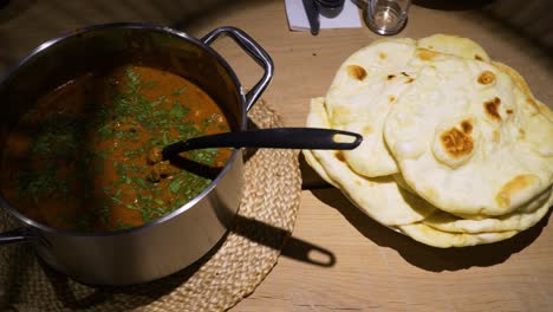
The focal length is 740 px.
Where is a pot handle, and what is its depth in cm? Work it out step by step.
Position in the image: (252, 52)
Edge pixels: (226, 26), (265, 88)
Size in pixels = √((265 - 226)² + (88 - 26)²) = 73 px
True size ≈ 7.9 cm
Depth = focal length · true size / size in pixels = 740 · 7.9 / 73 = 80.1 cm
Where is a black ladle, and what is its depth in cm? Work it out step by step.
Position in the image: (271, 140)
Edge pixels: (162, 151), (360, 137)
Size in pixels = √((360 - 162)² + (151 - 137)²) = 198 px
True size ≈ 19.0 cm
Depth = focal length · true size / size in pixels = 740 · 19.0 / 198 = 71.0 cm
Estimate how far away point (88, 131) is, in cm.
83.0
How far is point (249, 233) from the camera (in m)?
0.847
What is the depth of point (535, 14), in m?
1.114
